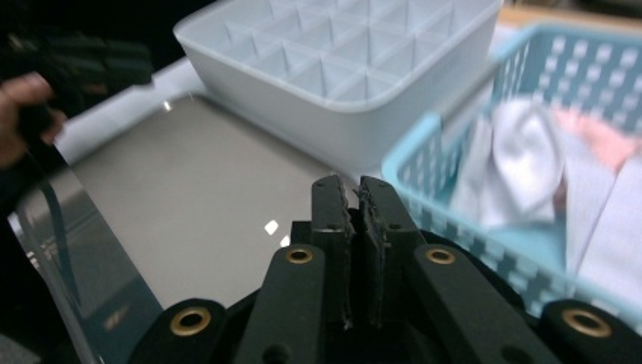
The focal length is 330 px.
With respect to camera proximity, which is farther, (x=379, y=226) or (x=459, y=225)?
(x=459, y=225)

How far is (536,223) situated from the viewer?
23.1 centimetres

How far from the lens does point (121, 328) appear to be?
0.785 feet

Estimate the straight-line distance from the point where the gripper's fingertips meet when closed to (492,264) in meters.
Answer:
0.103

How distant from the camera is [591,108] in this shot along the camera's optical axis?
0.879 feet

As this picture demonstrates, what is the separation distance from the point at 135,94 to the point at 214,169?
0.234 metres

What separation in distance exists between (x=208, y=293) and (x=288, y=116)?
16.7 cm

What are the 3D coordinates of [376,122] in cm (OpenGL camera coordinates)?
(4.3, 4.7, -25.1)

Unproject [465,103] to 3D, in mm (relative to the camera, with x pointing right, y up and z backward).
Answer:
(101, 55, -226)

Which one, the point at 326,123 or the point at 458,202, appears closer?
the point at 458,202

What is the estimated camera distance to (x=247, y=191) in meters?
0.308

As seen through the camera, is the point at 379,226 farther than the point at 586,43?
No

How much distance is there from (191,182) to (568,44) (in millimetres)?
348

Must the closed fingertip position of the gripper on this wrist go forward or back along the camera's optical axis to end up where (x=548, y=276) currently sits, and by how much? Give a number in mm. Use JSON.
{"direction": "forward", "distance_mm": 31}

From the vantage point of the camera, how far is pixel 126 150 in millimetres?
381

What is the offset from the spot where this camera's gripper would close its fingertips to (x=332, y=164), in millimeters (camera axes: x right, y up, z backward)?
(3, 26, -197)

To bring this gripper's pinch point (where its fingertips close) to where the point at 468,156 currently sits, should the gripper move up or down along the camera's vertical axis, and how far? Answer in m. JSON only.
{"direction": "up", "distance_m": 0.027}

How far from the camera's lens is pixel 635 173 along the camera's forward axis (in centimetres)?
21.0

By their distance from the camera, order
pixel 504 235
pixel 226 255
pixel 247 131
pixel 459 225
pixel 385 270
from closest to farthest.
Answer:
pixel 385 270
pixel 459 225
pixel 504 235
pixel 226 255
pixel 247 131

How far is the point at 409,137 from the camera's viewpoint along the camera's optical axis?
0.203 meters

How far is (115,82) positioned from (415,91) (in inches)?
11.06

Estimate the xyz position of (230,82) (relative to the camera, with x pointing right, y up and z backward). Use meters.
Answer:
(-0.095, 0.108, -0.354)

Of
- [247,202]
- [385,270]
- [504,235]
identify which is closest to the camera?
[385,270]

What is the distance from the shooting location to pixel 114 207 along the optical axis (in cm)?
32.4

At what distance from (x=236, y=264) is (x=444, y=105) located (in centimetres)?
19.2

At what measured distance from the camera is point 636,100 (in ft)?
0.803

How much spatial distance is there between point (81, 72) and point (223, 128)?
5.50 inches
